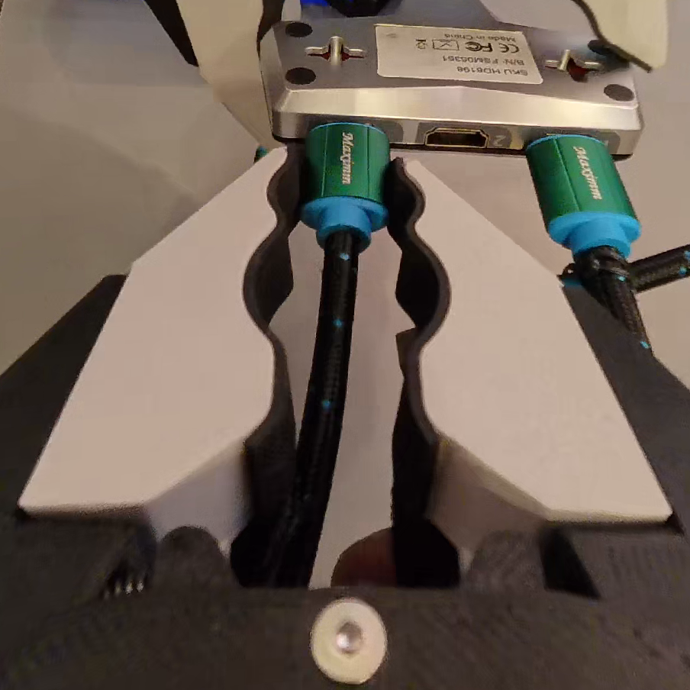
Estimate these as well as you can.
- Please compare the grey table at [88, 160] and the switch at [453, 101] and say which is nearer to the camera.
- the switch
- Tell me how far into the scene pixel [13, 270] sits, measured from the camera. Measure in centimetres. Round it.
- about 29 centimetres
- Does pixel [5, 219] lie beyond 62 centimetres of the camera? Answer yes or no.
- no
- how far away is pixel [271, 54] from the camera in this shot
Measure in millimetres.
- about 145 millimetres
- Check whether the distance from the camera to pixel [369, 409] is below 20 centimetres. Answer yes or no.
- no
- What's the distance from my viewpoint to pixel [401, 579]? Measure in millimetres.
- about 230 millimetres
